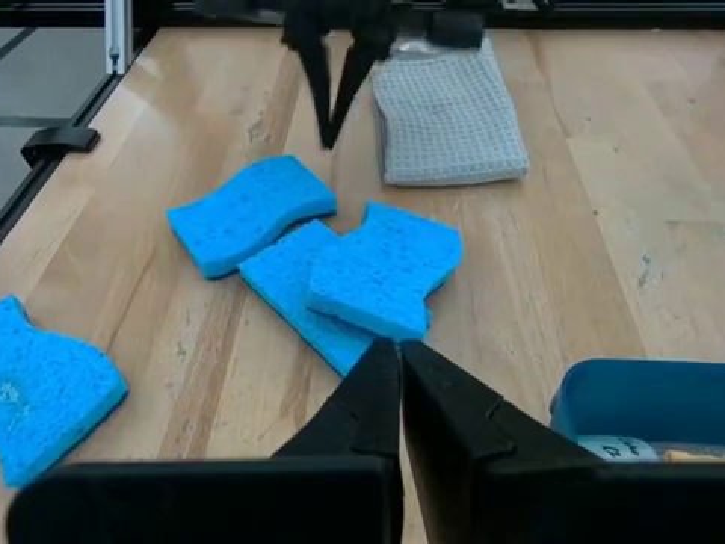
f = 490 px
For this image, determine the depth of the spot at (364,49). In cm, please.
31.0 cm
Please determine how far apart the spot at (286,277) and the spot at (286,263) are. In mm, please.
11 mm
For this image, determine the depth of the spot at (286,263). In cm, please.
29.9 cm
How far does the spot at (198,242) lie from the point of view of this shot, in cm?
31.2 cm
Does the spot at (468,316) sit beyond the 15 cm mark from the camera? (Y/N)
Y
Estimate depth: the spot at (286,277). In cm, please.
29.3 cm
